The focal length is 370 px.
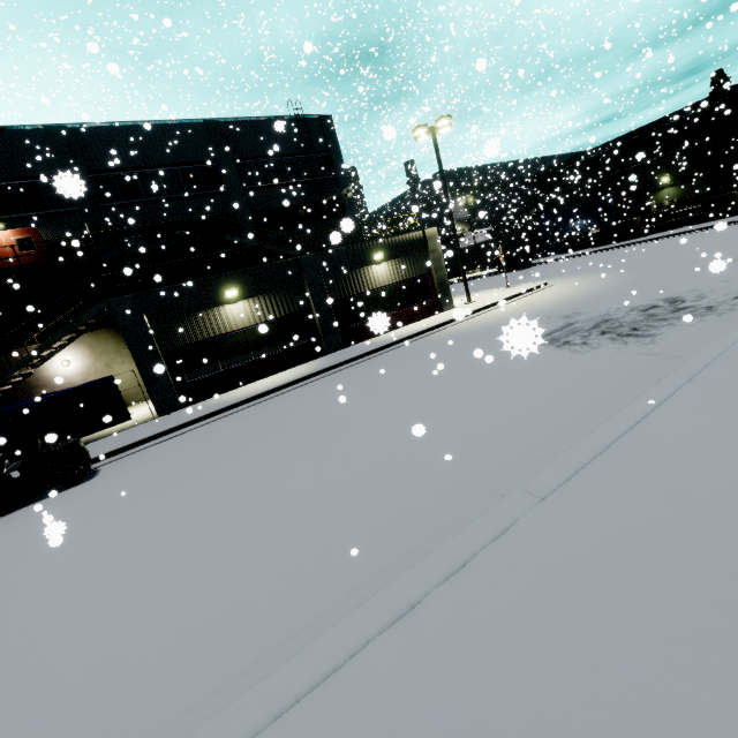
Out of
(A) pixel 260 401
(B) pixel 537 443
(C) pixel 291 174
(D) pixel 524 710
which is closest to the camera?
(D) pixel 524 710

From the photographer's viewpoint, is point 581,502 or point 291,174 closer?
point 581,502

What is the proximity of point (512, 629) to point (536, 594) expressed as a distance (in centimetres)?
38

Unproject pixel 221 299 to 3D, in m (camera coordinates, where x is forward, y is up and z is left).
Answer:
(16.39, 3.10, 6.53)

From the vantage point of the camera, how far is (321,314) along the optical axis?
1852 centimetres

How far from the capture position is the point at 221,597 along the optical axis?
4.43m

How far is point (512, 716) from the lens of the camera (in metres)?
2.32

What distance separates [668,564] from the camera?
3.00 m

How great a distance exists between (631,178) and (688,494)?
5.89 metres

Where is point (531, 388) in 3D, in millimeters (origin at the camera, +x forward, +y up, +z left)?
(8008, -413, -3516)

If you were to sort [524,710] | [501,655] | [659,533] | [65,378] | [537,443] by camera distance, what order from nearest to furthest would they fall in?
[524,710], [501,655], [659,533], [537,443], [65,378]

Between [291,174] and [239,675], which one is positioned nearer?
[239,675]

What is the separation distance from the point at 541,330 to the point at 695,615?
109 inches

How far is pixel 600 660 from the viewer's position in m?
2.48

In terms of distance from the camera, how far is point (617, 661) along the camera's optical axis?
2.45 meters

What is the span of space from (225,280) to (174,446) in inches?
321

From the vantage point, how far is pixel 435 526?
4.61m

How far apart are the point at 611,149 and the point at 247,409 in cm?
5133

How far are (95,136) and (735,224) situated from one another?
41.1 metres

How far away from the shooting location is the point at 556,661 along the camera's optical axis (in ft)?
8.37

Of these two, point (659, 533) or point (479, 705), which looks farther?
point (659, 533)

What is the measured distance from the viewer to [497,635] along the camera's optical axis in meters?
2.83

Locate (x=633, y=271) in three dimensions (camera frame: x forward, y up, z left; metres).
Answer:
(18.81, 4.97, -13.49)
